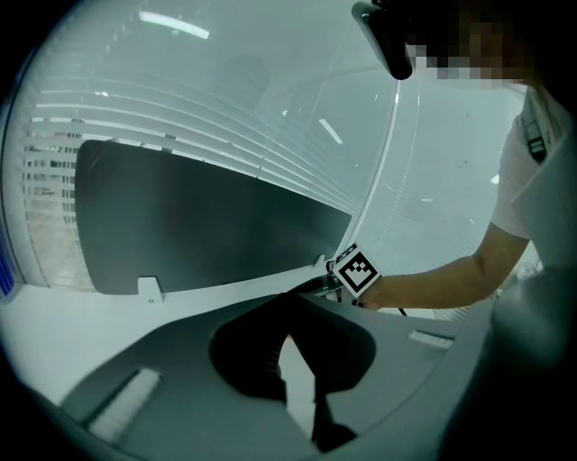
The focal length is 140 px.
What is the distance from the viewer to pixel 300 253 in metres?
0.44

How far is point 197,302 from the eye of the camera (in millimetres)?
222

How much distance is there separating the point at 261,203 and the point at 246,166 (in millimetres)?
80

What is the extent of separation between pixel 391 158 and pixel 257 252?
913mm

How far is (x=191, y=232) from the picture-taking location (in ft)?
0.64

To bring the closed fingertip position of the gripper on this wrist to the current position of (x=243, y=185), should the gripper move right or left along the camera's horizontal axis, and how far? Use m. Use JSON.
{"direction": "left", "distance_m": 0.087}

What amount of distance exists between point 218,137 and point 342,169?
429 millimetres

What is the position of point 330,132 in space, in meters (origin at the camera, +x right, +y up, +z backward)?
(0.126, 0.294, -0.358)

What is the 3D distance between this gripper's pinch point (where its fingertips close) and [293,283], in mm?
305

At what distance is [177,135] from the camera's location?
150 mm

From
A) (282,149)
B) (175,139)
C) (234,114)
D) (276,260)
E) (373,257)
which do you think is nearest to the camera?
(175,139)

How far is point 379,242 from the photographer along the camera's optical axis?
2.376 ft

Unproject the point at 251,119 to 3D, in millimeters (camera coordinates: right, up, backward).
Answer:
(-73, 209, -214)

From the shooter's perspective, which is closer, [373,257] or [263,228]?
[263,228]

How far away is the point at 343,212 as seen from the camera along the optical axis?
0.52m

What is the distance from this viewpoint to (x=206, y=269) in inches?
9.38

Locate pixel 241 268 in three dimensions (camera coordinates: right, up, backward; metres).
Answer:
(-0.112, -0.095, -0.299)

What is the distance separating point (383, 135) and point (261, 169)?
82.2cm

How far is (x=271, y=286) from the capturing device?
0.35 meters

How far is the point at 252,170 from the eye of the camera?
26.3 cm

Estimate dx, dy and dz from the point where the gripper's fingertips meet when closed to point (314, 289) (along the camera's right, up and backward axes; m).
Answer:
(0.045, -0.078, -0.164)

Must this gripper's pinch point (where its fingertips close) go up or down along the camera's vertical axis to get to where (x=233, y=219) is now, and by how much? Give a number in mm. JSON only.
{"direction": "up", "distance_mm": 70}

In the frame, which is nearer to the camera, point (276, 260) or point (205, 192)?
point (205, 192)

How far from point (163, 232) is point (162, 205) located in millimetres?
43

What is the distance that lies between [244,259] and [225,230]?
0.09 metres

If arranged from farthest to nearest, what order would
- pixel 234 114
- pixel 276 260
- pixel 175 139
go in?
pixel 276 260 → pixel 234 114 → pixel 175 139
